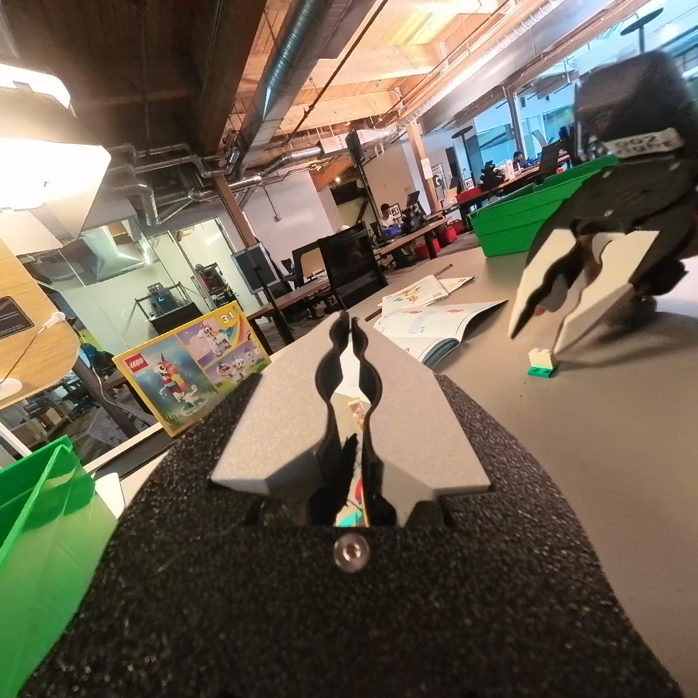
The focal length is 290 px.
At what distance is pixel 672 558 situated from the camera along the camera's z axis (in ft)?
0.370

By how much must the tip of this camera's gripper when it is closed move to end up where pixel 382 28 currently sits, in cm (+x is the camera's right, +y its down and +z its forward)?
(49.7, -468.1, 413.5)

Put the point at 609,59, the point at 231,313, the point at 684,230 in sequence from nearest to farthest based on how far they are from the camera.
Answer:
the point at 684,230 < the point at 231,313 < the point at 609,59

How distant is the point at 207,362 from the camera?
0.470 m

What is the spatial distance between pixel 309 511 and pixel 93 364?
20.746 feet

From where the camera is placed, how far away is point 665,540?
118mm

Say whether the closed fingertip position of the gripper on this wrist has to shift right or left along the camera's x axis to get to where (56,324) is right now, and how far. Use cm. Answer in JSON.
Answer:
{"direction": "left", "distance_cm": 32.1}

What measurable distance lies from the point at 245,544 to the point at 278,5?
437.7 centimetres

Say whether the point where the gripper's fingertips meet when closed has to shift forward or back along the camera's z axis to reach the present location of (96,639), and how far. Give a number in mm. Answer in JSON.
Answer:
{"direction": "back", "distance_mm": 109}

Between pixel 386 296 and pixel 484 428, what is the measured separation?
637 millimetres

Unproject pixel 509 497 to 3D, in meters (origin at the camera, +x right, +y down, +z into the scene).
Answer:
(0.034, 0.031, 0.062)

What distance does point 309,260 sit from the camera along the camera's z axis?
2.803 meters

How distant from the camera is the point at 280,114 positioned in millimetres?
3641

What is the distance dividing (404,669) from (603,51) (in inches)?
312.48

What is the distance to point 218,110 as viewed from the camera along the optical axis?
3.549 metres

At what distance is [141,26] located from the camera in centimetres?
228.7

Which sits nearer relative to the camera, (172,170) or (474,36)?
(172,170)

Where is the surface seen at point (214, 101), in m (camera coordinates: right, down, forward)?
(-1.586, -2.909, 3.448)

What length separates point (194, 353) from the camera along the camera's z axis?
0.458 metres

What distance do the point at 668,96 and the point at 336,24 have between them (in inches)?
142.84

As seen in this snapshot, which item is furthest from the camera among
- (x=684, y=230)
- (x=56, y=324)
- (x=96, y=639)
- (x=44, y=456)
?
(x=56, y=324)

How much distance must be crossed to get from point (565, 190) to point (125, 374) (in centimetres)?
71.3

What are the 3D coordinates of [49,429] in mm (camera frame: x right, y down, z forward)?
(-4623, 1243, 4522)

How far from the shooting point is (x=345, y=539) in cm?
5.2

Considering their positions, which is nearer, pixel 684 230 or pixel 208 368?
pixel 684 230

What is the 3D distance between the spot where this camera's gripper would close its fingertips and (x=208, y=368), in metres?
0.394

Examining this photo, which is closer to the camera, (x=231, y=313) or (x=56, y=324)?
(x=56, y=324)
